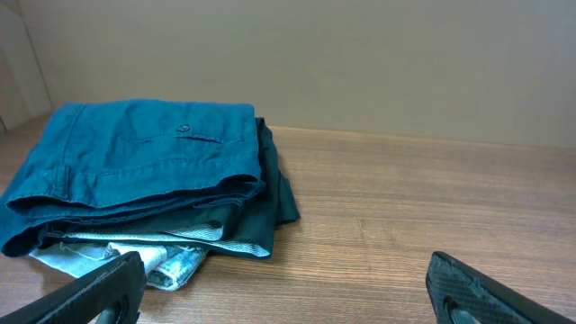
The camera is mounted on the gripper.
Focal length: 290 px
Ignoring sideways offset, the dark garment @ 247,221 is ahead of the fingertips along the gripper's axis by 16.2 centimeters.
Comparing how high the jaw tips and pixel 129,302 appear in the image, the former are higher.
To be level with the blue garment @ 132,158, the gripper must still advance 20.5 centimeters.
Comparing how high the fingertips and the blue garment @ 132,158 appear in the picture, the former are lower.
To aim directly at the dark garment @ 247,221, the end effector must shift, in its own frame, down.
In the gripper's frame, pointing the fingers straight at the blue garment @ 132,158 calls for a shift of 16.4 centimeters to the left and 5.9 centimeters down.
